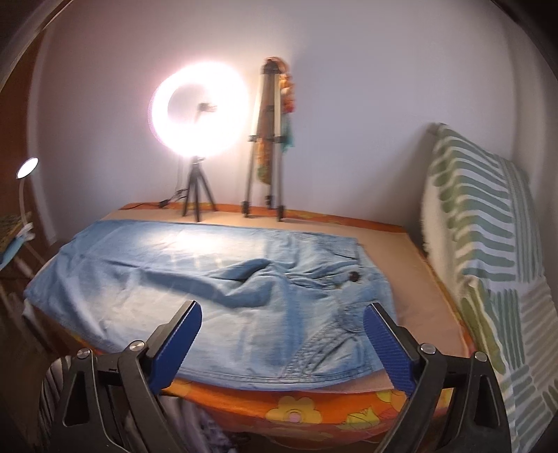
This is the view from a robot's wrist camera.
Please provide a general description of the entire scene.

A light blue denim garment is spread out on a tan surface with a colourful orange floral border. Behind it, a lit ring light on a small tripod and another tripod stand against a pale wall, while a green and white striped pillow rests on the right. Two gripper jaws with blue pads extend into the view from the bottom.

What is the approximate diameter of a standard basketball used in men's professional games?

A standard men's professional basketball is approximately 24 centimetres in diameter.

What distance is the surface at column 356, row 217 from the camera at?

The camera is 79.3 centimeters from the surface at column 356, row 217.

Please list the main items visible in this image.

Denim garment, ring light, tripods, striped pillow, small lamp, patterned cloth, gripper jaws

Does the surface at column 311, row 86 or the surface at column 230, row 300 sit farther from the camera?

The surface at column 311, row 86 is more distant.

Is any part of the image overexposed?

Yes, the brightest light source near the back wall is blown out to white.

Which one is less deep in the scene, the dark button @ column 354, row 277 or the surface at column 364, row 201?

The closer one is the dark button @ column 354, row 277.

